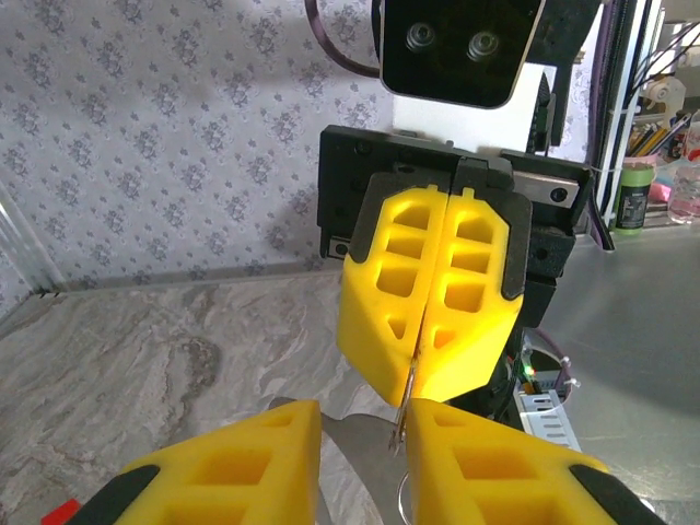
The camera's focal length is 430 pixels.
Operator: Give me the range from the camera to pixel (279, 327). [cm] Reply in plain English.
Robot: I'd say 62.7 cm.
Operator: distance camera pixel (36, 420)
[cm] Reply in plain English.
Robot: I'd say 53.9 cm.
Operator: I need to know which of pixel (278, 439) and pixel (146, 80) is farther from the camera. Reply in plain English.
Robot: Pixel (146, 80) is farther.
